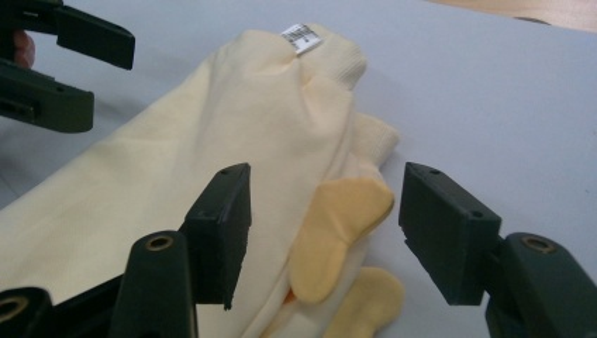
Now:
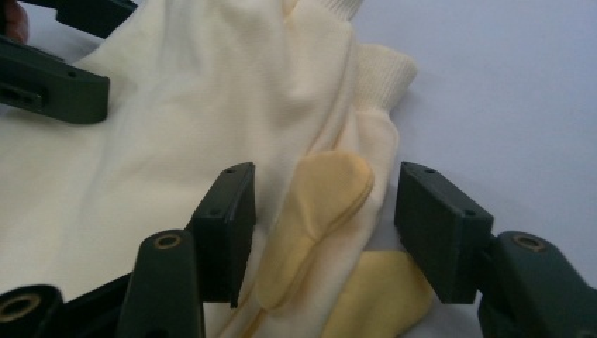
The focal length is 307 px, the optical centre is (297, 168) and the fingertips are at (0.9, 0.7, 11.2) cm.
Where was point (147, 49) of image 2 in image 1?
[192, 108]
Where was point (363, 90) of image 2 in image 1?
[362, 150]
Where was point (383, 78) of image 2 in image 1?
[377, 142]
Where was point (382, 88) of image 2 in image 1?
[375, 149]
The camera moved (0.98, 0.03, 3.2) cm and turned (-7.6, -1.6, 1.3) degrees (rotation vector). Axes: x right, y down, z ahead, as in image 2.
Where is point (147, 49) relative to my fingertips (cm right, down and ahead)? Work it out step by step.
Same point in image 1: (192, 108)
Lens distortion: small
With the camera's turn undone = (192, 108) rotated by (7.6, 1.6, -1.3) degrees = (196, 68)
Disparity in x = 196 - 147 = 49 px
Pixels from centre = 196 - 297 = -101 px
Depth = (focal length · move right - pixels from centre · move ahead) / disparity = (307 · 0.98 - (-101) · 3.2) / 49 = (300.86 - (-323.2)) / 49 = 624.06 / 49 = 12.7 cm
Right of the camera = (x - centre x) · depth / focal length = (147 - 297) · 12.7 / 307 = -6.2 cm
Down from the camera = (y - centre y) · depth / focal length = (49 - 168) · 12.7 / 307 = -4.9 cm
Offset = (right, down, depth) - fingertips = (-6.2, -4.9, 12.7) - (0.9, 0.7, 11.2) = (-7.1, -5.6, 1.5) cm
Between the fingers? no
